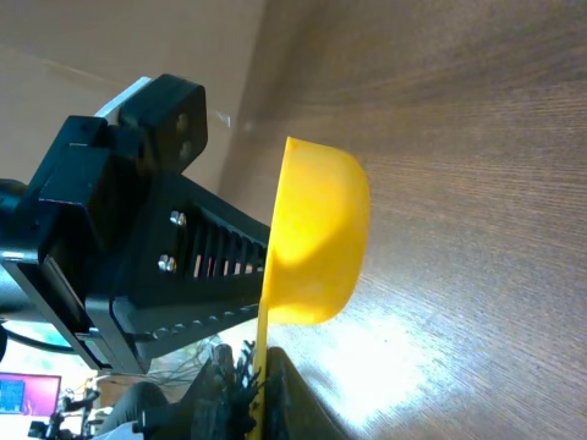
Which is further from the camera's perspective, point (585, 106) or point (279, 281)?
point (585, 106)

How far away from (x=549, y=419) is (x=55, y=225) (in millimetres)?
264

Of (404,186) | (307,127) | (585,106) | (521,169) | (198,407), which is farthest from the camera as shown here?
(307,127)

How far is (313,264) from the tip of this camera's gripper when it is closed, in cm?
4.0

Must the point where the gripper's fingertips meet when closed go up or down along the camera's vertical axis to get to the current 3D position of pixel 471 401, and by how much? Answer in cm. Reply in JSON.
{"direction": "down", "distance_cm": 8.3}

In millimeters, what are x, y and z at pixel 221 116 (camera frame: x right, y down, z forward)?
(-153, -220, 834)

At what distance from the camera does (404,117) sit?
382 millimetres

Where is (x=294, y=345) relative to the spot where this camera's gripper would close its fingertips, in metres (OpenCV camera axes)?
(0.010, 0.112, 0.373)

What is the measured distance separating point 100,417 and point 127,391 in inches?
18.28

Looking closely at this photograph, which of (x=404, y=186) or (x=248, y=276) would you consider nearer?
(x=248, y=276)

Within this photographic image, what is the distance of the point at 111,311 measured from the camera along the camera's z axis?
0.126 meters

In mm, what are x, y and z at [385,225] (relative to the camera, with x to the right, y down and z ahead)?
(83, 5, 373)

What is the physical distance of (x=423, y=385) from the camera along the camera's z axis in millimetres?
303

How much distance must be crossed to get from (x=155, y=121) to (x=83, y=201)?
5.6 cm

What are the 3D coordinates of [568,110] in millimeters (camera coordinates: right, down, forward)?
(165, -66, 256)

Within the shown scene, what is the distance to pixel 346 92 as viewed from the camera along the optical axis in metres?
0.480

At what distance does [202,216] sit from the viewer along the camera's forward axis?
0.525 ft

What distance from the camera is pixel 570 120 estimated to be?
25.4 cm

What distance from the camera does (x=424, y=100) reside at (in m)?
0.363

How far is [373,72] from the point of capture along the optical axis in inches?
17.35

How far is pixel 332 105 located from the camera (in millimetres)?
503

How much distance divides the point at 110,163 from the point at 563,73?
0.899 ft

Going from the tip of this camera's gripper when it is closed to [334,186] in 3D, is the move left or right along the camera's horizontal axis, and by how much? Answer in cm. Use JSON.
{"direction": "right", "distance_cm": 2.3}

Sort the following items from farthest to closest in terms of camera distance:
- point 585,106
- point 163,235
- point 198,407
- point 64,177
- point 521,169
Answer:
point 521,169
point 585,106
point 163,235
point 64,177
point 198,407

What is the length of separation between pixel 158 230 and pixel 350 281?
71 mm

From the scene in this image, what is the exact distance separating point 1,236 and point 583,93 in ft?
0.994
